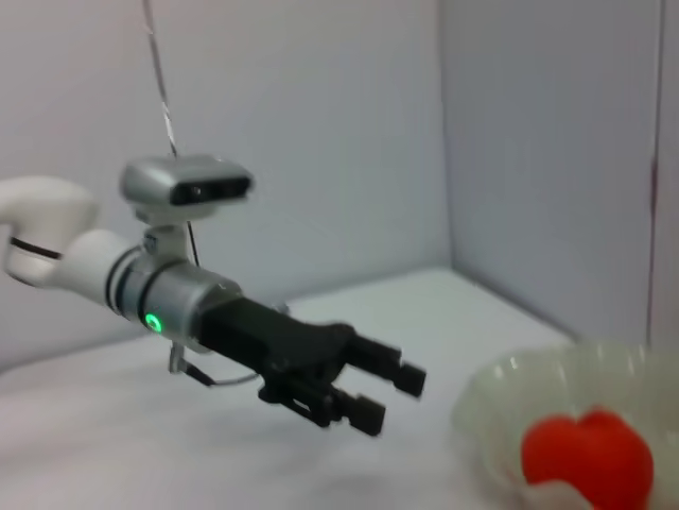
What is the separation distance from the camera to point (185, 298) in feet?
1.46

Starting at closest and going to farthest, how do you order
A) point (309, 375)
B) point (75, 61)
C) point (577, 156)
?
point (309, 375) → point (577, 156) → point (75, 61)

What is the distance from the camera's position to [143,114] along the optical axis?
75.8 centimetres

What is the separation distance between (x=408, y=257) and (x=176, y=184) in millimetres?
546

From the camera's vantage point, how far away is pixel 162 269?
0.46m

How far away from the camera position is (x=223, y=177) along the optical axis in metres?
0.46

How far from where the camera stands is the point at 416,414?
569 mm

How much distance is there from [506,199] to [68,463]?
21.02 inches

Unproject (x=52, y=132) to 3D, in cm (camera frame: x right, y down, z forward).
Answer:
(-33.1, -13.9, 73.0)

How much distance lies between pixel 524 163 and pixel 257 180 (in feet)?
1.09

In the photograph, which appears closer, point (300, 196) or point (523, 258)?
point (523, 258)

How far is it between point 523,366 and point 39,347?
58.1cm

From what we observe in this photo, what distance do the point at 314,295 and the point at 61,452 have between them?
0.37 meters

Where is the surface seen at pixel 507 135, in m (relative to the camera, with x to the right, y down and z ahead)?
(0.182, -0.136, 0.728)

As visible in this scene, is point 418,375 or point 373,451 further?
point 373,451

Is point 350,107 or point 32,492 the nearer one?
point 32,492

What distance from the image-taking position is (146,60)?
2.431 feet

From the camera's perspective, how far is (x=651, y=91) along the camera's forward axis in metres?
0.51

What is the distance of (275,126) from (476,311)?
0.34 m

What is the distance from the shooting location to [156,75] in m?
0.75

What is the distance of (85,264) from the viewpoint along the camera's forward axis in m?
0.47

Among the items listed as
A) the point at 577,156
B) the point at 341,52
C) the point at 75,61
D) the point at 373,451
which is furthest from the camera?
the point at 341,52

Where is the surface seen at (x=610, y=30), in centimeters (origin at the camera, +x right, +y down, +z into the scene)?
(22.1, -18.9, 54.3)
